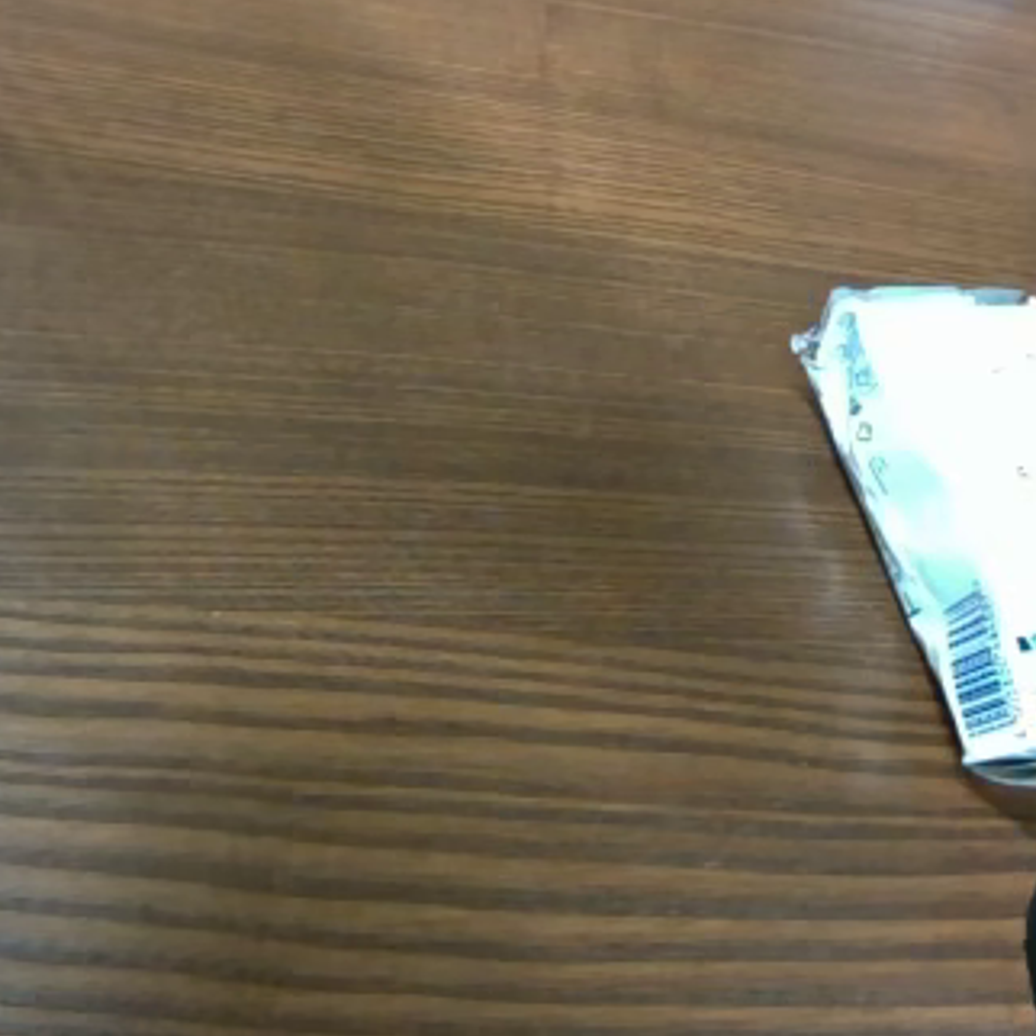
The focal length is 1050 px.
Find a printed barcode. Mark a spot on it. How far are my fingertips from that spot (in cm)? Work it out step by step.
Where the fingertips would meet: at (492, 912), depth ≈ 9.5 cm
Printed barcode: at (982, 683), depth ≈ 22.7 cm
Ahead = object depth - fingertip depth = 22.7 - 9.5 = 13.2 cm
Right of the fingertips ≈ 10.6 cm
Down from the fingertips ≈ -0.3 cm
Total distance = √(ahead² + right² + down²) = √(13.2² + 10.6² + (-0.3)²) = 16.9 cm
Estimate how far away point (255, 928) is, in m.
0.183
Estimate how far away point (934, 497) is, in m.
0.235
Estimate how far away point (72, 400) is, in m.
0.226
